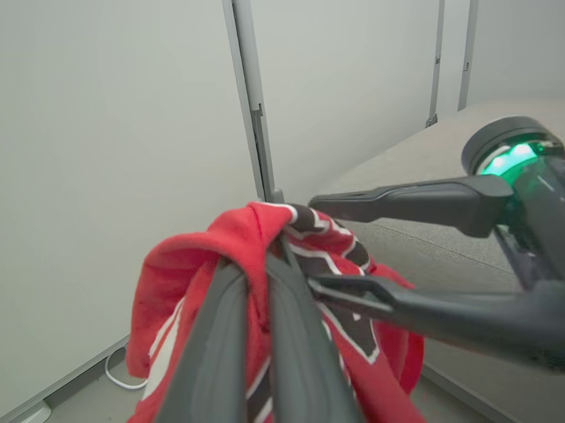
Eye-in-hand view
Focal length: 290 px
From the camera, the spot at pixel x=344, y=123 is more distant than the spot at pixel x=47, y=301 by 48 cm.
From the lens, the spot at pixel x=437, y=119 is about 145 cm away.
The difference in camera distance, the spot at pixel x=333, y=87 minus the spot at pixel x=12, y=404, is 39 cm.
